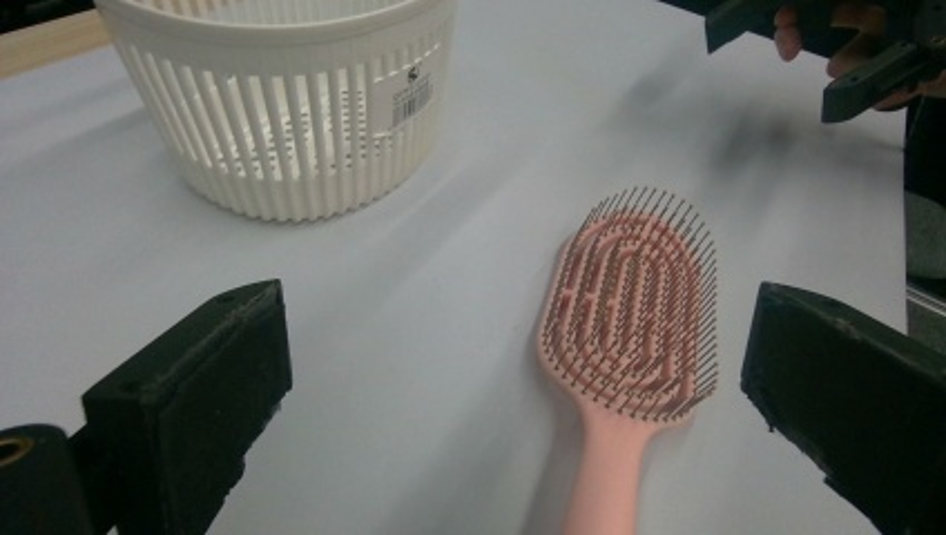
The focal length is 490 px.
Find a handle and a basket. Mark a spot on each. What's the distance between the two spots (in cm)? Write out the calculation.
Handle: pixel (603, 507), depth ≈ 15.5 cm
Basket: pixel (291, 85), depth ≈ 17.9 cm
Difference across the image ≈ 18.1 cm
Depth difference = 17.9 − 15.5 = 2.4 cm
Distance = √(difference across the image² + depth difference²) = √(18.1² + 2.4²) = 18.3 cm
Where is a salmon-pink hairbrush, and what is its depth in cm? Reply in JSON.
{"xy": [628, 317], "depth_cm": 21.9}
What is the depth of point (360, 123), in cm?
21.3
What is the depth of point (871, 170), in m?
0.35
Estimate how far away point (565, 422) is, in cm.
19.8
